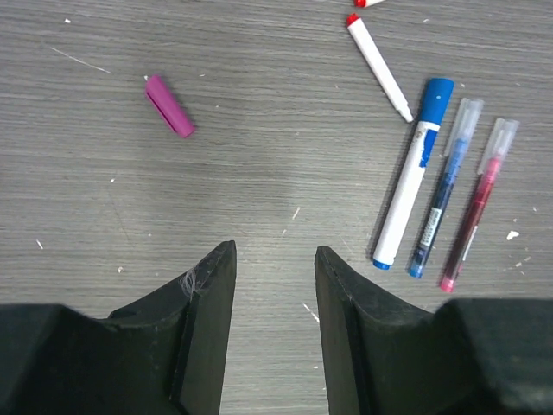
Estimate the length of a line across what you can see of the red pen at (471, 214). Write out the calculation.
Actual span ~ 13.9 cm
Edge pixels: (442, 288), (508, 120)
Apparent span = sqrt((508 - 442)**2 + (288 - 120)**2) = 180 px
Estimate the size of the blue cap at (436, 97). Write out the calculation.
Actual span ~ 3.1 cm
Edge pixels: (430, 122), (442, 78)
Apparent span = sqrt((442 - 430)**2 + (122 - 78)**2) = 46 px
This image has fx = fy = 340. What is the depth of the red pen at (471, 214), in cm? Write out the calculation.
Distance = focal length * actual span / apparent span = 340 * 13.9 / 180 = 26.3 cm
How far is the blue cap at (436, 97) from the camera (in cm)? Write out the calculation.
Distance = focal length * actual span / apparent span = 340 * 3.1 / 46 = 22.9 cm
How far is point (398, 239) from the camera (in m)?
0.25
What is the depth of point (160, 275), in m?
0.25
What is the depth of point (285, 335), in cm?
27.4
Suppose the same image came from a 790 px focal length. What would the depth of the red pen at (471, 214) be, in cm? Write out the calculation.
Distance = focal length * actual span / apparent span = 790 * 13.9 / 180 = 61.0 cm
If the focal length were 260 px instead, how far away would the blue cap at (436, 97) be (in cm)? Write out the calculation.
Distance = focal length * actual span / apparent span = 260 * 3.1 / 46 = 17.5 cm
